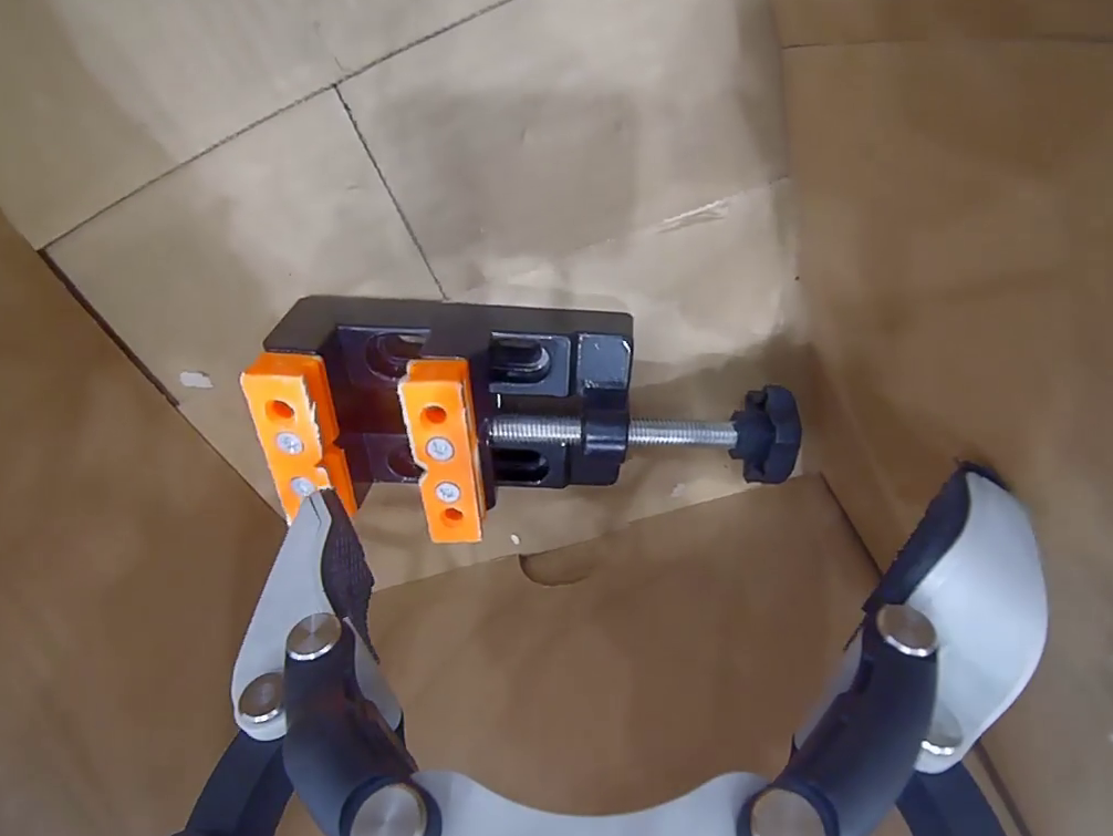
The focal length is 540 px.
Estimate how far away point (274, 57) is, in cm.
13.3
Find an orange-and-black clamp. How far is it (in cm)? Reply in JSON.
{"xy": [464, 402], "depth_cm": 14.3}
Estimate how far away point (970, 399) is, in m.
0.095
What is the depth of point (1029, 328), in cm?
7.4
